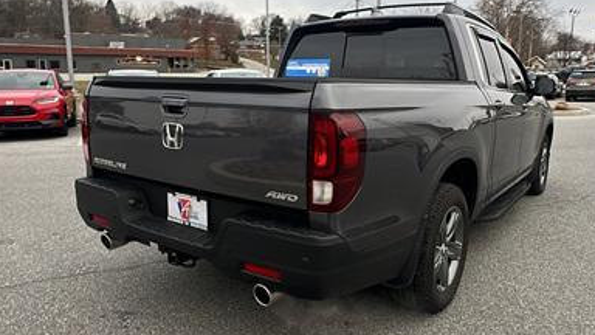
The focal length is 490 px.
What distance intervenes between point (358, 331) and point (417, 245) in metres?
0.67

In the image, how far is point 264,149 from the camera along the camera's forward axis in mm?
2272

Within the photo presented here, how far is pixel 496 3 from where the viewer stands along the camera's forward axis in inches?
2400

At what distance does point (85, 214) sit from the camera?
320 cm

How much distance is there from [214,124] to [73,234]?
2.78 m

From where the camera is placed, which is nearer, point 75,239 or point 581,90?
point 75,239

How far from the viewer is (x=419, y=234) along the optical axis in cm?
262

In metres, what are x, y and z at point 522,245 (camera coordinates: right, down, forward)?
(1.98, 0.68, 4.15)

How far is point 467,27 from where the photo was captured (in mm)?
3677

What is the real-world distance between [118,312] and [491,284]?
2.52 meters

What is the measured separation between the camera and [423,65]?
11.8 ft

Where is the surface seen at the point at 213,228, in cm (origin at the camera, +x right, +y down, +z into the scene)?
(-43, 32, 260)

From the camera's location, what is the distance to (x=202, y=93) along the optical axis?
254 cm

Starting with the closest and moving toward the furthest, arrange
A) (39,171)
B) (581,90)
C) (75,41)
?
1. (39,171)
2. (581,90)
3. (75,41)

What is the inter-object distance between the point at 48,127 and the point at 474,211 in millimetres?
9537

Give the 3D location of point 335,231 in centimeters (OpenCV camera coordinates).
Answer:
(17, 28, 216)

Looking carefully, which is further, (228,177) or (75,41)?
(75,41)

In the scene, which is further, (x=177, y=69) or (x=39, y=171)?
(x=177, y=69)

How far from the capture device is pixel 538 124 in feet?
16.3

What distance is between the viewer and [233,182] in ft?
7.95

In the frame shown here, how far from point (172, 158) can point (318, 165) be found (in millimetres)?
949

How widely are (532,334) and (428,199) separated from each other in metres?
1.05

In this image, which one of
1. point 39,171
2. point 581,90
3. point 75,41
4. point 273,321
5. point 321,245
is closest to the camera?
point 321,245
